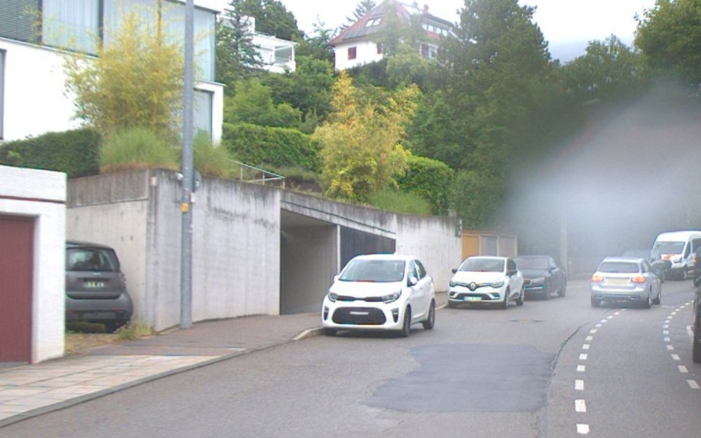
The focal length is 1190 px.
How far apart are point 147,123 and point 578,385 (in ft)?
46.1

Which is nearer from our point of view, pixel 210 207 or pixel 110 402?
pixel 110 402

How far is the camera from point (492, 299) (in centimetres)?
3334

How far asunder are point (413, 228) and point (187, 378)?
2541 centimetres

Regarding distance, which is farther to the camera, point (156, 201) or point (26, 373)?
point (156, 201)

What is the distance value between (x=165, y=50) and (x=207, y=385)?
14.0 m

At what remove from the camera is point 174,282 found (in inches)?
880

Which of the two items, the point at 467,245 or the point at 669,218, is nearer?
the point at 467,245

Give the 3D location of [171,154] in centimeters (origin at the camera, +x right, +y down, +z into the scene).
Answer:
(-388, -134, 2674)

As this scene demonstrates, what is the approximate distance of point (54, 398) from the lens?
1270 cm

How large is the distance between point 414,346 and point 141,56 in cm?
972

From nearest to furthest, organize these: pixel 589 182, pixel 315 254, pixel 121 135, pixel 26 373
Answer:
pixel 26 373
pixel 121 135
pixel 315 254
pixel 589 182

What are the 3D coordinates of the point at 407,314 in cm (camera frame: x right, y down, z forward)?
(105, 170, 2223)

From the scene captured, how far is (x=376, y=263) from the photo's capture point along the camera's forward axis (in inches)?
927

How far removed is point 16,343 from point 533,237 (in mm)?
53448

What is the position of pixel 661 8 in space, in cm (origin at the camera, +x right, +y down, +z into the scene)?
(611, -397, 2313)

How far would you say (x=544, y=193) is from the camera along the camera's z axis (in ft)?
227

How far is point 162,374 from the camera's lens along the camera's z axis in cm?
1516

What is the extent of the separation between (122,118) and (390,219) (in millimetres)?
13267

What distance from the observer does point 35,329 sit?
59.2 feet

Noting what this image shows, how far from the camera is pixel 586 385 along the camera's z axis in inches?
574

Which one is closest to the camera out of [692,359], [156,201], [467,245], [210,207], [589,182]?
[692,359]

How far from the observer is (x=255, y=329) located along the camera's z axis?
22.8 m
